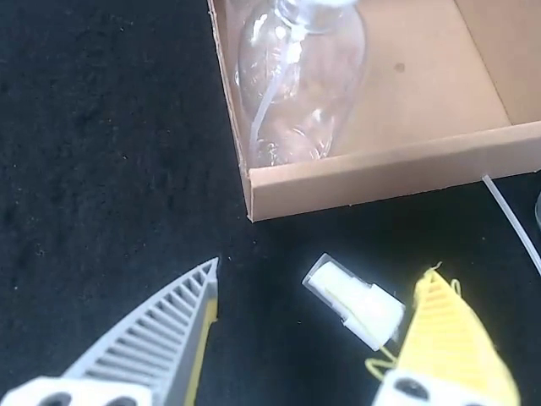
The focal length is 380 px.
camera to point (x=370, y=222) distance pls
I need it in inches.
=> The distance between the lens and point (x=370, y=222) is 7.7 inches.
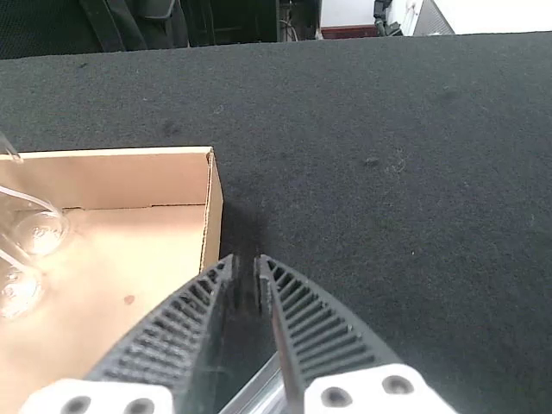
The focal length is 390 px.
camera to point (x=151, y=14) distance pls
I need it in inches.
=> The distance between the lens and point (x=151, y=14) is 27.8 inches.
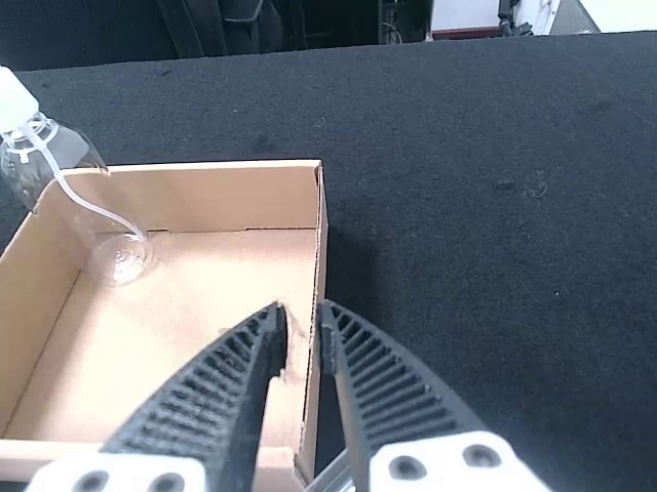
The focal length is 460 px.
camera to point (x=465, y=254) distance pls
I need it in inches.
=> The distance between the lens and point (x=465, y=254) is 9.9 inches.
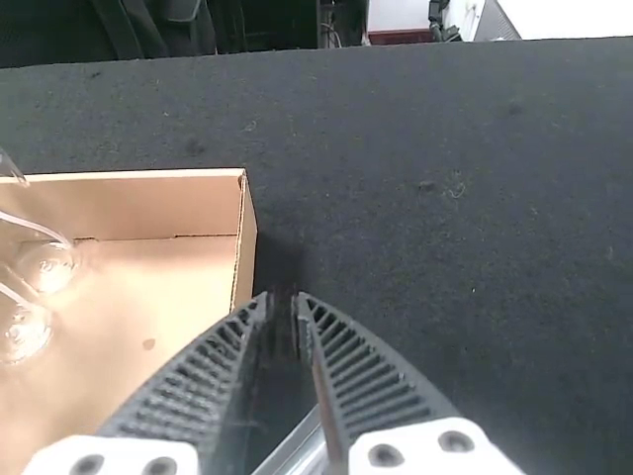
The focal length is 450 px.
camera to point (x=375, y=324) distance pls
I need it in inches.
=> The distance between the lens and point (x=375, y=324) is 9.0 inches.
